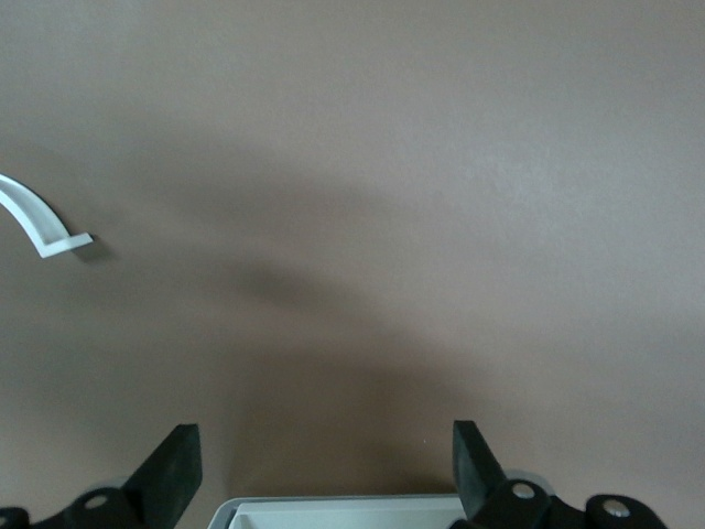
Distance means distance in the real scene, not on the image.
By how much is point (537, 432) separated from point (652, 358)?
0.106m

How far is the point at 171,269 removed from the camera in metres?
0.324

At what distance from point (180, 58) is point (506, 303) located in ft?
0.958

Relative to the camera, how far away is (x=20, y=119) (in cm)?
30.4

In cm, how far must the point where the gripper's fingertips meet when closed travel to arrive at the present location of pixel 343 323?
16.6

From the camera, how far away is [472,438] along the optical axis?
133 millimetres

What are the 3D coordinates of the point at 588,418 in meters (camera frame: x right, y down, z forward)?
(0.187, 0.119, 0.340)

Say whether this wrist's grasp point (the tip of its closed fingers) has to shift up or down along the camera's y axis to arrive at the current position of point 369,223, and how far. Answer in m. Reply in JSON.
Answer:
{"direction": "up", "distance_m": 0.096}

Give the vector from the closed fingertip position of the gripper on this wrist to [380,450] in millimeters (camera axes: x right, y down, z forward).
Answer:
(31, 87, 187)

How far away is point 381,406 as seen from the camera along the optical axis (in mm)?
343

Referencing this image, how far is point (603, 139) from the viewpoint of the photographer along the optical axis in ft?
0.969

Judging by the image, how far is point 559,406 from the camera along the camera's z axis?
0.338 meters

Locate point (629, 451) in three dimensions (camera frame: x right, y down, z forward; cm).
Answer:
(22.3, 14.8, 34.5)

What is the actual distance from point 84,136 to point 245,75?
126 mm

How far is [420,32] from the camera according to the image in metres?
0.284

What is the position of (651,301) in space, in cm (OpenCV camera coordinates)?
(22.2, 2.4, 31.8)

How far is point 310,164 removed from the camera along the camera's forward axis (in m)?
0.305

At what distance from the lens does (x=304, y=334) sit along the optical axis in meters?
0.332

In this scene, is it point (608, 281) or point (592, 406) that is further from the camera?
point (592, 406)

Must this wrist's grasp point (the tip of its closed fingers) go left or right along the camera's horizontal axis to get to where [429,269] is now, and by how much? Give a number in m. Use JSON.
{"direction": "right", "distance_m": 0.065}

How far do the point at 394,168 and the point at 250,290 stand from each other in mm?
141

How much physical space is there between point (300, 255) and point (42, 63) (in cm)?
22.2

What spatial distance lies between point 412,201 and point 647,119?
170 mm

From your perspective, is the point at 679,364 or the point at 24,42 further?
the point at 679,364

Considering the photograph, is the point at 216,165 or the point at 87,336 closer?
the point at 216,165
